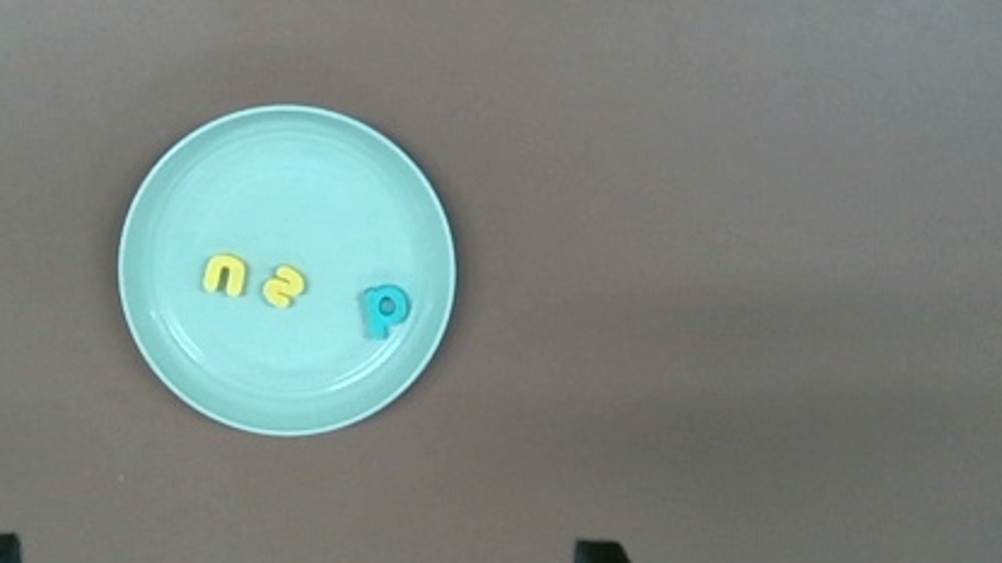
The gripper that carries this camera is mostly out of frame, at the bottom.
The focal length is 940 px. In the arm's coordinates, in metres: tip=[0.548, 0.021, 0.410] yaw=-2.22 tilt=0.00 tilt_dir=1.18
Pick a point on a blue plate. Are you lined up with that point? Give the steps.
Blue plate: pixel (283, 240)
Spot straight below the gripper: (346, 241)
Error right in the image ≈ -0.038 m
Error up in the image ≈ 0.001 m
Image right, in the arm's axes = (cos(yaw), sin(yaw)) = (cos(-2.22), sin(-2.22)) = (-0.605, -0.797)
Image up, in the arm's axes = (-sin(yaw), cos(yaw)) = (0.797, -0.605)
Move = error right · image right + error up · image up = -0.038 · (-0.605, -0.797) + 0.001 · (0.797, -0.605) = (0.024, 0.030) m
Goal = tip + move = (0.548, 0.021) + (0.024, 0.030) = (0.572, 0.051) m
Length of the move = √(0.024² + 0.030²) = 0.038 m
Lined up (within 0.02 m)? 0.038 ≥ 0.02, so no
